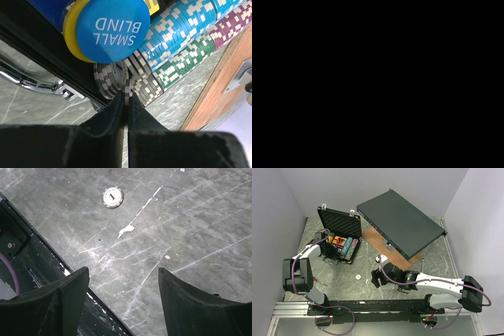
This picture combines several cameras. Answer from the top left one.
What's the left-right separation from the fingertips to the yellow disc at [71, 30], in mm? 31 millimetres left
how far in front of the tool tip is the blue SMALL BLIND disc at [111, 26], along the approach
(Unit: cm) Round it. 1 centimetre
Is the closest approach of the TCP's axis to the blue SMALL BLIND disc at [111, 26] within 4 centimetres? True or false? False
